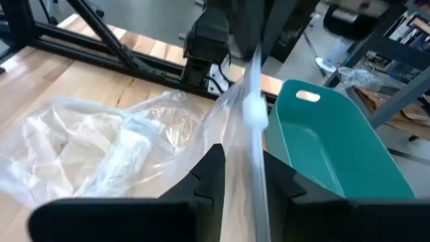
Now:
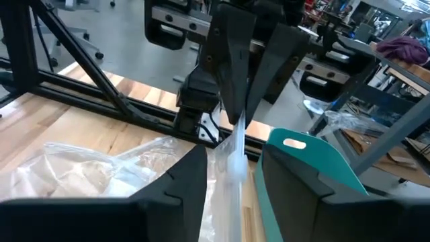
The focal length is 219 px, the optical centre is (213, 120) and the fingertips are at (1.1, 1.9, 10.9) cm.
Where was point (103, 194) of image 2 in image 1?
[114, 144]
